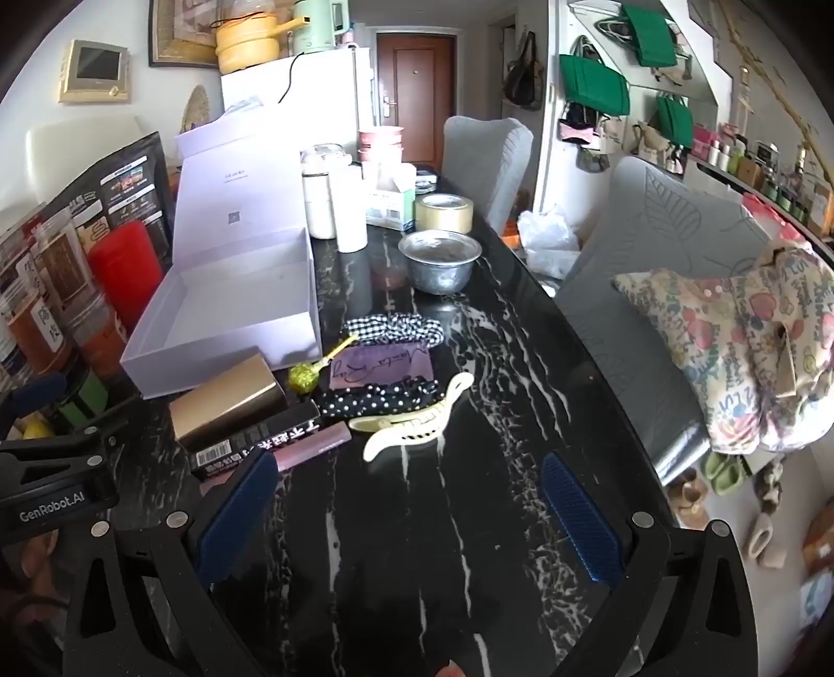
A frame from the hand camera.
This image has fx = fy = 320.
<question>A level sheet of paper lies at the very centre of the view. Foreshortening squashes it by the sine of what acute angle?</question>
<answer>Approx. 42°</answer>
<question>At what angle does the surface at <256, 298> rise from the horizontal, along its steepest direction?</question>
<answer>Approx. 1°</answer>
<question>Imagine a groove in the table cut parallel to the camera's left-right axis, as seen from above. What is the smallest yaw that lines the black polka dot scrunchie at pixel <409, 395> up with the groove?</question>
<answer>Approx. 5°</answer>
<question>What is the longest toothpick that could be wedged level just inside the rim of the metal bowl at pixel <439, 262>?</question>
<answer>Approx. 3.5 inches</answer>
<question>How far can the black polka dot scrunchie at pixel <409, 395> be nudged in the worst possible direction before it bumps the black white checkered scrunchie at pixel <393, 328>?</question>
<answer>Approx. 2.2 inches</answer>
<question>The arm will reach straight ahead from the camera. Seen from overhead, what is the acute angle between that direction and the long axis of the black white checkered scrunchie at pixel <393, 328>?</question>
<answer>Approx. 86°</answer>
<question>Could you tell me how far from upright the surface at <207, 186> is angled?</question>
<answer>Approx. 50°</answer>
